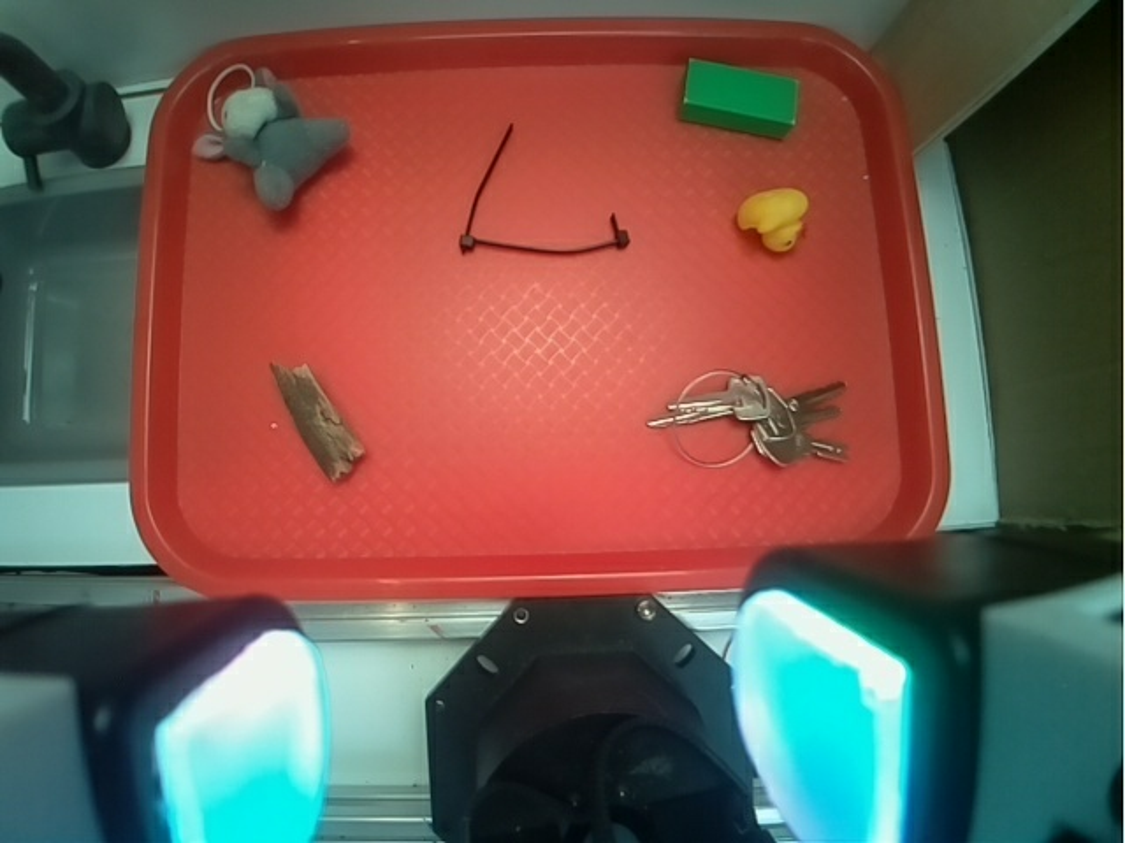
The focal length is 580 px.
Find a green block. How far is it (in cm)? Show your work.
Position in the image: (728, 97)
Edges: (687, 89), (797, 110)
Apparent size = √((797 − 687)² + (110 − 89)²) = 112 px
True size ≈ 6.2 cm
Distance from the camera = focal length × true size ÷ apparent size = 580 × 6.2 ÷ 112 = 32.1 cm
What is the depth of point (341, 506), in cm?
30.1
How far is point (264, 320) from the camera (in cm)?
30.8
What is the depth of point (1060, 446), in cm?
26.5
